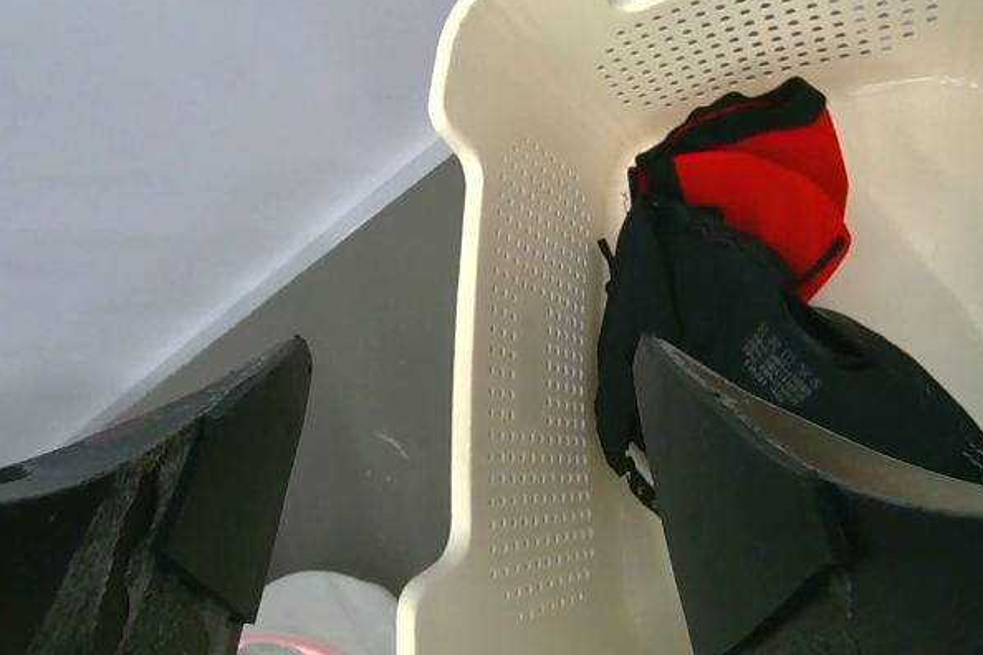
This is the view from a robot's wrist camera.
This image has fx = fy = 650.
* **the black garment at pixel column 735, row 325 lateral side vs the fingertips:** right
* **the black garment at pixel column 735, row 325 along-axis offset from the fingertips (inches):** 4.8
